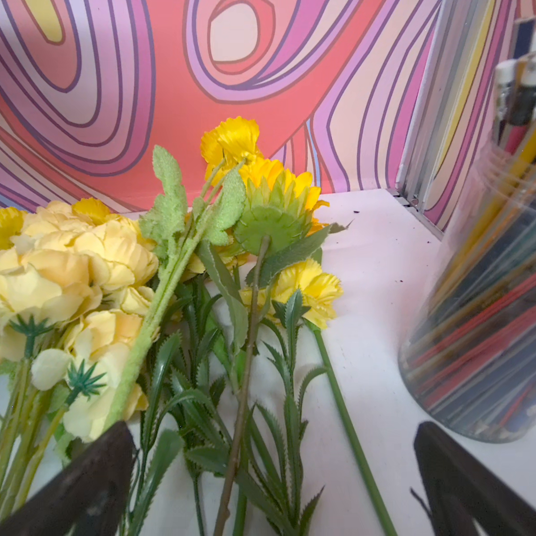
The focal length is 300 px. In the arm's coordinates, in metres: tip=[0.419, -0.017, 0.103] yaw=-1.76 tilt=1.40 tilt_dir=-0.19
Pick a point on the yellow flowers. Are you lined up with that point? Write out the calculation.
Yellow flowers: at (76, 278)
Going straight down, the gripper lands at: (271, 516)
Error right in the image: about -0.111 m
Error up in the image: about 0.084 m
Image right, in the arm's axes = (cos(yaw), sin(yaw)) = (cos(-1.76), sin(-1.76)) = (-0.188, -0.982)
Image up, in the arm's axes = (-sin(yaw), cos(yaw)) = (0.982, -0.188)
Move = error right * image right + error up * image up = -0.111 * (-0.188, -0.982) + 0.084 * (0.982, -0.188) = (0.103, 0.093) m
Target = tip + move = (0.419, -0.017) + (0.103, 0.093) = (0.522, 0.076) m
Distance to move = sqrt(0.103^2 + 0.093^2) = 0.139 m
Lined up (within 0.02 m)? 0.139 >= 0.02, so no
